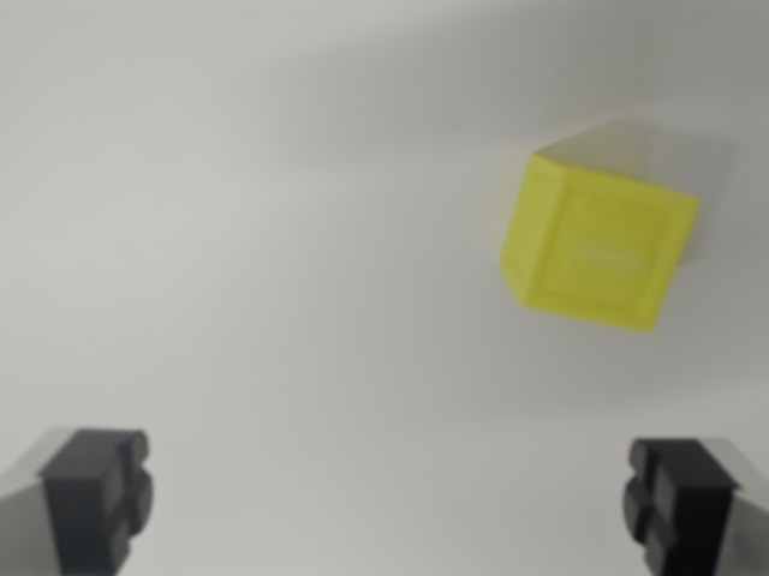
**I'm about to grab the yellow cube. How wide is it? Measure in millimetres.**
69 mm

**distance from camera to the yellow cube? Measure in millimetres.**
227 mm

